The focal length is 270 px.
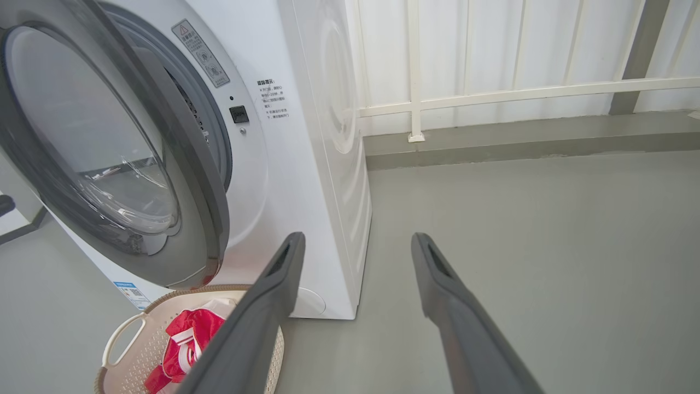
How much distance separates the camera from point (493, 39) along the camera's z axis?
1.074 m

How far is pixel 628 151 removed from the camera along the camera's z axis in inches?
40.12

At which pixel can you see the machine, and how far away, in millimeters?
(306,192), 418 millimeters

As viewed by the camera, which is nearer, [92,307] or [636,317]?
[636,317]

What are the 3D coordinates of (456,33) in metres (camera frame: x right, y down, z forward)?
(0.426, -0.665, 1.079)

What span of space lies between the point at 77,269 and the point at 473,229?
1.460m

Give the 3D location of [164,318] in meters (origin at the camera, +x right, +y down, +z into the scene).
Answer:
(-0.411, 0.267, 0.570)

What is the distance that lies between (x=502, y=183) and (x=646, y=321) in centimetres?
57.9

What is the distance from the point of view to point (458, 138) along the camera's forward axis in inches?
48.32

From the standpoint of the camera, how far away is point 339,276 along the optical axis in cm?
51.3

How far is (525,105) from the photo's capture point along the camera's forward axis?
4.054ft

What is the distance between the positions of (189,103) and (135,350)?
0.490 meters

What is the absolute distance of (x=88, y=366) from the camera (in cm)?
61.6

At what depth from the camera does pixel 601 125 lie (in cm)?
110.2

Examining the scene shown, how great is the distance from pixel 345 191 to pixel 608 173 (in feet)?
3.198

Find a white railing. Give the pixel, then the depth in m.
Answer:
(492, 97), 1.136 m

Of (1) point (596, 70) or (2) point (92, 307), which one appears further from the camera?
(1) point (596, 70)

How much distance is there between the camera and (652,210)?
2.364 feet

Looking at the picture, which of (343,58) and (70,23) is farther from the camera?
(343,58)
